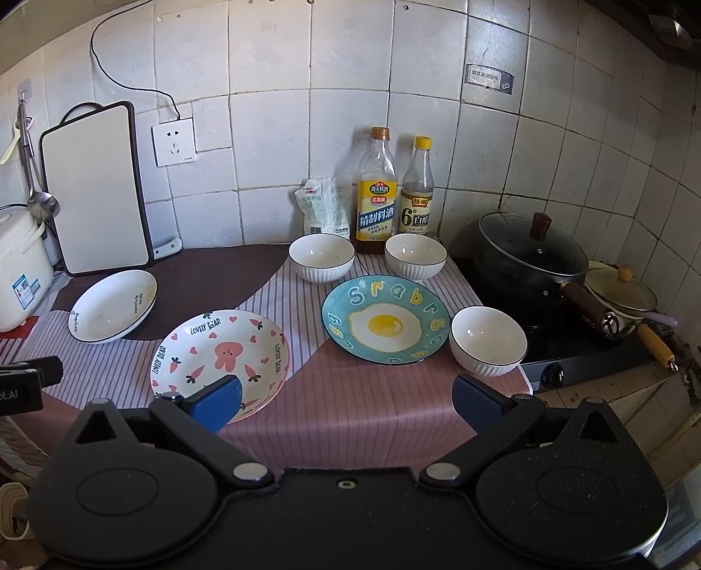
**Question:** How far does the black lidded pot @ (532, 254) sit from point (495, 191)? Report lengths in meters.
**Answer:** 0.220 m

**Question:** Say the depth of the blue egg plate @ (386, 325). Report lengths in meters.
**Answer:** 0.516 m

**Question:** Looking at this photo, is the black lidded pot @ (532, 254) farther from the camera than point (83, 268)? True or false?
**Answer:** false

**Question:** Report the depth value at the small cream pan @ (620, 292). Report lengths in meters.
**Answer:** 0.520 m

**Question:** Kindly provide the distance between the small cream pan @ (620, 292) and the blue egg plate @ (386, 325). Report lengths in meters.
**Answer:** 0.542 m

